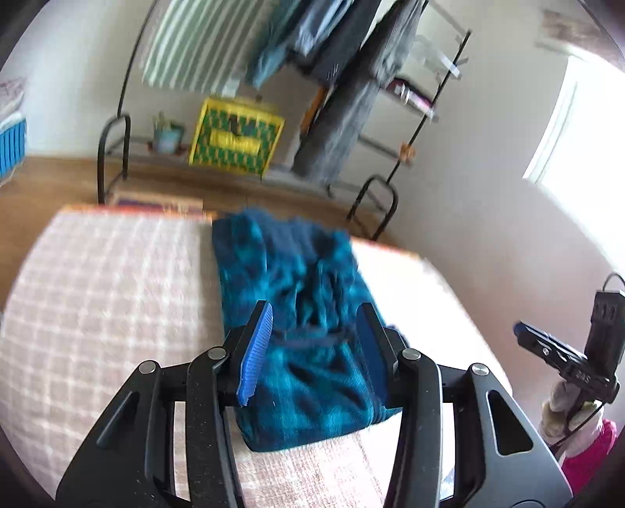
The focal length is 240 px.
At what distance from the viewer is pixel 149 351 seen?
240mm

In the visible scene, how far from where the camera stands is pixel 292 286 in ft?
1.32

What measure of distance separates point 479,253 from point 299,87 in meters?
1.28

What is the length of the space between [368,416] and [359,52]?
0.98 m

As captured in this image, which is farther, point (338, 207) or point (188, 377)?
point (338, 207)

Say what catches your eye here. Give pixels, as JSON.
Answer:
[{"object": "pink checked bed cover", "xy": [109, 297]}]

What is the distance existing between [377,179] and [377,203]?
0.15 m

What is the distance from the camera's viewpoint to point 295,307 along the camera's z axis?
379mm

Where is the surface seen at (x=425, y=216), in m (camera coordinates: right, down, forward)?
(0.742, -0.198, 1.449)

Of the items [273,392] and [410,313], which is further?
[410,313]

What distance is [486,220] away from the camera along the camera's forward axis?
1.07 meters

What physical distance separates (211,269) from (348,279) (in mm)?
262

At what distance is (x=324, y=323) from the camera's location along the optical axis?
36.7cm

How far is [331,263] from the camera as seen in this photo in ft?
1.68

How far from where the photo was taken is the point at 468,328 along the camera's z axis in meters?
0.62

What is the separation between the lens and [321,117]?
0.83 meters

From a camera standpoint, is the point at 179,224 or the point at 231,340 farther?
the point at 179,224

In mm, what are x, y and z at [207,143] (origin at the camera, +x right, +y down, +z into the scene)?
(-410, -396, 797)
